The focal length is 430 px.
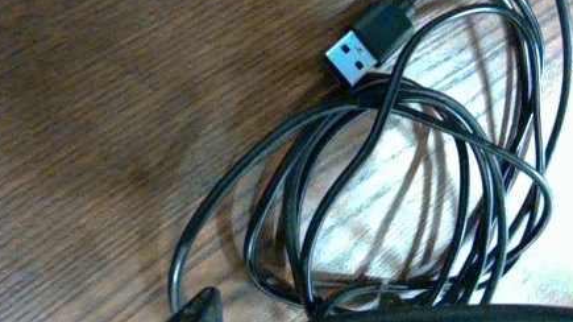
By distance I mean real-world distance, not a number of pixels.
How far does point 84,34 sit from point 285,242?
0.077 m

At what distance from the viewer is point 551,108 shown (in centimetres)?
20.0

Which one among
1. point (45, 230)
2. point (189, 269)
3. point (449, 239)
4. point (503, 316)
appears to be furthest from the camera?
point (449, 239)

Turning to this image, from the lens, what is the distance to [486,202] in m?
0.174

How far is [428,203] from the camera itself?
168 mm

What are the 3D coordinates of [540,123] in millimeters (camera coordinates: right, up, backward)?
(115, 17, -187)

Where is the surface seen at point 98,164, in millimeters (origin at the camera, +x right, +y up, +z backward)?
(-44, -1, -102)

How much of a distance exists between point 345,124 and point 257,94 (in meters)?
0.031

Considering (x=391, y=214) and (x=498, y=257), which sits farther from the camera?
(x=498, y=257)

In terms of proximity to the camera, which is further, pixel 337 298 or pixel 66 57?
pixel 337 298

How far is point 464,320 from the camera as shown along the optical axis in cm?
7.7

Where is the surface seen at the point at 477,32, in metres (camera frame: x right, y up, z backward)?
(0.074, 0.050, -0.161)

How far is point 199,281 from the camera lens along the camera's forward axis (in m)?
0.123

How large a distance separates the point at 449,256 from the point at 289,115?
3.96 inches

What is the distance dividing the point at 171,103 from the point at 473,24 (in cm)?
11.8

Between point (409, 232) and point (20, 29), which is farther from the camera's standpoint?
point (409, 232)

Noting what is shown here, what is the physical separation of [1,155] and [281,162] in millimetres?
67

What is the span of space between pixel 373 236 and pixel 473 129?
0.182 feet

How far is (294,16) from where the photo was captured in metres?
0.120

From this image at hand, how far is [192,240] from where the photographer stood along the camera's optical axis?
115 millimetres

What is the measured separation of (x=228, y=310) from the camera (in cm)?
13.0

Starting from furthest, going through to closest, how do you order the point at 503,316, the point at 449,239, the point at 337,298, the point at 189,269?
the point at 449,239
the point at 337,298
the point at 189,269
the point at 503,316

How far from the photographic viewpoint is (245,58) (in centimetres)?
11.5
